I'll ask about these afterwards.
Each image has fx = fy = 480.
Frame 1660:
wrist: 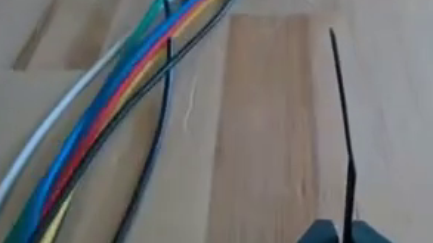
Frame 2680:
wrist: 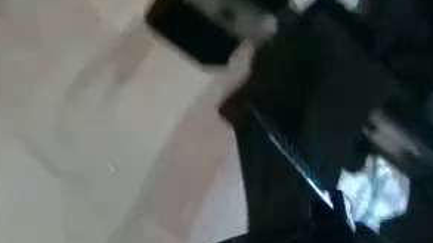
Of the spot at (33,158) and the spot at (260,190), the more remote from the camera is the spot at (33,158).
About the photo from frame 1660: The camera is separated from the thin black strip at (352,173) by 12.6 cm.
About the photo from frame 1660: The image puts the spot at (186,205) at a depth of 12.8 cm.
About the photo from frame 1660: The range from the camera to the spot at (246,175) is 13.3 cm.
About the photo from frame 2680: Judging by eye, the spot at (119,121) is 19.9 cm from the camera.
